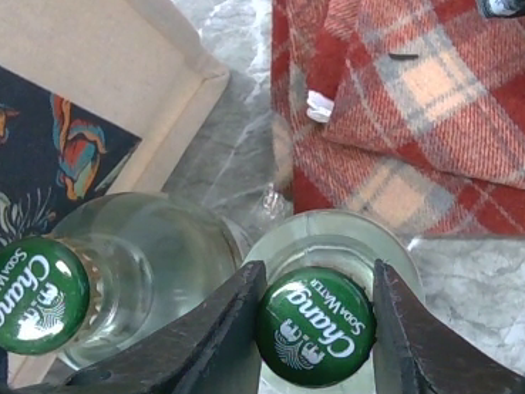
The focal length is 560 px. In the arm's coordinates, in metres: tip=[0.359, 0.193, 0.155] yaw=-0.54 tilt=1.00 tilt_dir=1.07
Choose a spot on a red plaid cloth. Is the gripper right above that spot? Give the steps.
Red plaid cloth: pixel (474, 124)
Where the gripper would land: (317, 276)
Gap right in the picture ≈ 0.063 m
Gap up in the picture ≈ 0.070 m
Picture right, in the arm's axes = (cos(yaw), sin(yaw)) = (cos(-0.54), sin(-0.54)) = (0.858, -0.514)
Picture up, in the arm's axes = (-sin(yaw), cos(yaw)) = (0.514, 0.858)
Move = gap right · picture right + gap up · picture up = 0.063 · (0.858, -0.514) + 0.070 · (0.514, 0.858) = (0.090, 0.028) m
New position = tip + move = (0.359, 0.193) + (0.090, 0.028) = (0.449, 0.221) m
Length of the move = √(0.090² + 0.028²) = 0.094 m
Lined up (within 0.02 m)? 0.094 ≥ 0.02, so no
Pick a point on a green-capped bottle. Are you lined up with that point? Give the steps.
Green-capped bottle: pixel (133, 261)
Where the gripper would land: (317, 276)
Gap right in the picture ≈ -0.050 m
Gap up in the picture ≈ 0.004 m
Picture right, in the arm's axes = (cos(yaw), sin(yaw)) = (cos(-0.54), sin(-0.54)) = (0.858, -0.514)
Picture up, in the arm's axes = (-sin(yaw), cos(yaw)) = (0.514, 0.858)
Move = gap right · picture right + gap up · picture up = -0.050 · (0.858, -0.514) + 0.004 · (0.514, 0.858) = (-0.041, 0.029) m
New position = tip + move = (0.359, 0.193) + (-0.041, 0.029) = (0.318, 0.222) m
Length of the move = √((-0.041)² + 0.029²) = 0.050 m
Lined up (within 0.02 m)? 0.050 ≥ 0.02, so no
